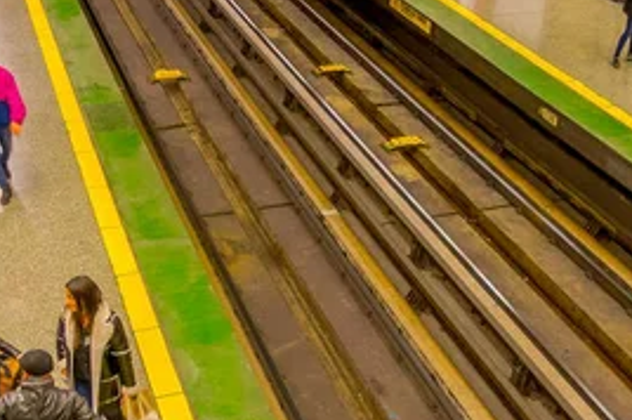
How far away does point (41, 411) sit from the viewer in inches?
162

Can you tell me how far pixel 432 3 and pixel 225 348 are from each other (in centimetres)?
766

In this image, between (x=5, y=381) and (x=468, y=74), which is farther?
(x=468, y=74)

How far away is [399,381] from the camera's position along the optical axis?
6.71 meters

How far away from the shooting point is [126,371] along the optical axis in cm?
506

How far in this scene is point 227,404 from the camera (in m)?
5.97

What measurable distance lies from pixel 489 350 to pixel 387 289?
42.3 inches

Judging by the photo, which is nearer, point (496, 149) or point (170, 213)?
point (170, 213)

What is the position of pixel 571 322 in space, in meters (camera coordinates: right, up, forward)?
(2.05, -0.90, 7.50)

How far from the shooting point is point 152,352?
6331 millimetres

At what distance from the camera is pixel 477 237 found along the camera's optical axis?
8.68m

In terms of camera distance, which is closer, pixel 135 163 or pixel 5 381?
pixel 5 381

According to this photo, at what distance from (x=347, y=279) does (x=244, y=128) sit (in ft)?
10.6

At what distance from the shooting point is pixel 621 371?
6.97 meters

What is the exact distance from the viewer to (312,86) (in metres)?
11.5

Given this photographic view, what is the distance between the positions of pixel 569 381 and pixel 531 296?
4.27 ft

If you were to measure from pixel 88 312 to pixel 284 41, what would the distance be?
8874 mm

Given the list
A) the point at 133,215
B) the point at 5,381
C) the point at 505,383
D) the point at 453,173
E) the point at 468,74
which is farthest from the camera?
the point at 468,74

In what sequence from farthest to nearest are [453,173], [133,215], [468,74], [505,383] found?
[468,74] → [453,173] → [133,215] → [505,383]

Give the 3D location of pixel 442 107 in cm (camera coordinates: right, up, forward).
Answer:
(153, 123, 1167)

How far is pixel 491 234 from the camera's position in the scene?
28.3ft

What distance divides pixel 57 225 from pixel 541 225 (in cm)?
431

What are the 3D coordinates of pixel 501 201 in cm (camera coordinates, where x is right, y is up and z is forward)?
(180, 7, 925)
